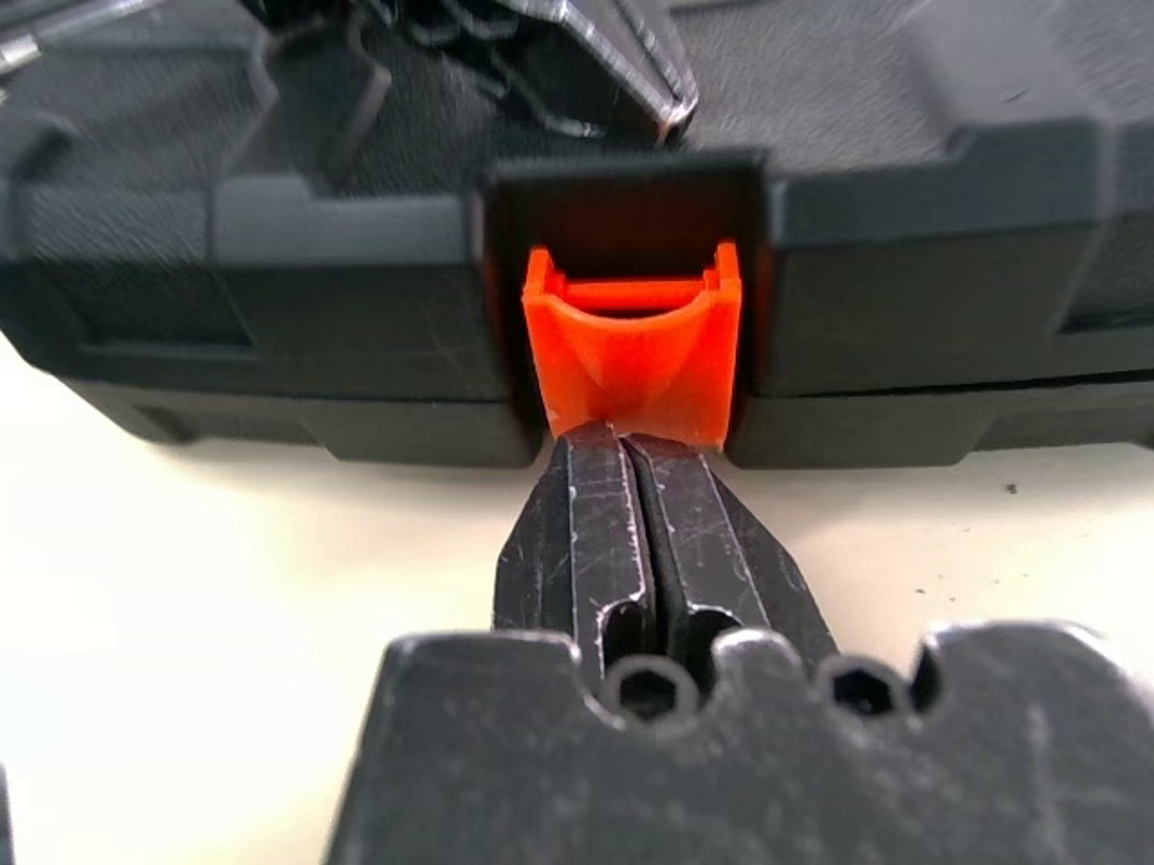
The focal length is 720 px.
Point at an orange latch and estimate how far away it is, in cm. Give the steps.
Location: (631, 352)
Endpoints: (531, 343), (738, 343)
Size in the image = 738 - 531 = 207 px
True size ≈ 2.5 cm
Depth = focal length * true size / size in the image = 720 * 2.5 / 207 = 8.7 cm
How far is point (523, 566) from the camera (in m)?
0.068
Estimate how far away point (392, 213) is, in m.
0.090
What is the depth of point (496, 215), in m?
0.092
